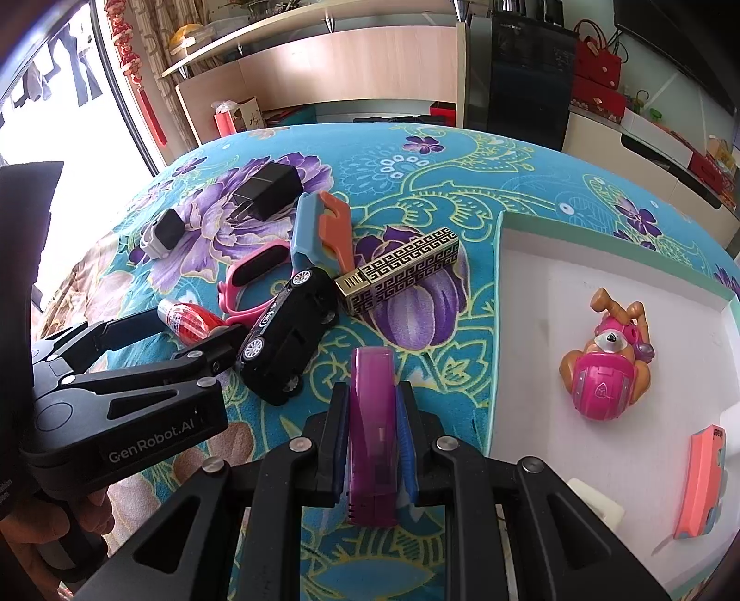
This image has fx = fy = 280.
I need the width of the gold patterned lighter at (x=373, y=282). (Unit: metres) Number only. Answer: 0.022
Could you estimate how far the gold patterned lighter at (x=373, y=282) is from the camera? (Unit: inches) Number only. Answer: 5.8
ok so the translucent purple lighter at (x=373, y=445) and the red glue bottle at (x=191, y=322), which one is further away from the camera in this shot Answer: red glue bottle
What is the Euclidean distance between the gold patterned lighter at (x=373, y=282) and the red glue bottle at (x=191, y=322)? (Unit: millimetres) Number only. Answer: 105
